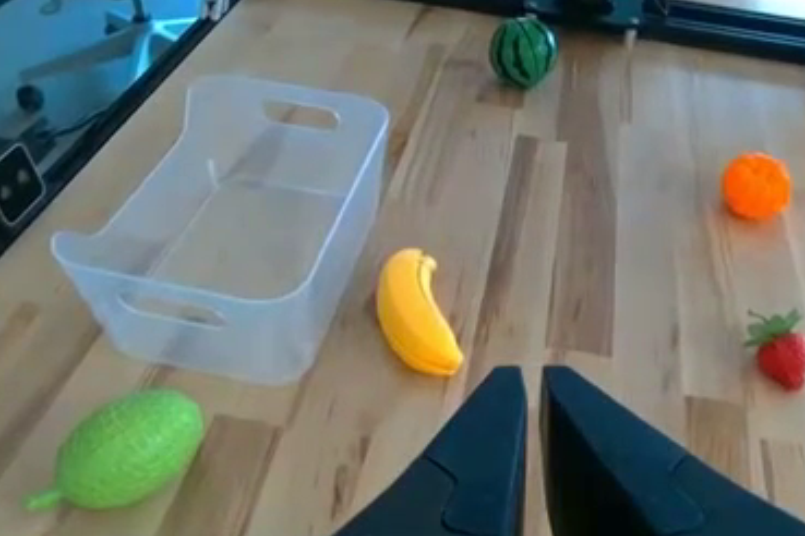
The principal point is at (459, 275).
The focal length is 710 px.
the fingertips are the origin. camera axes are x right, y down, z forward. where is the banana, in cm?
-3.8, 1.4, 30.5
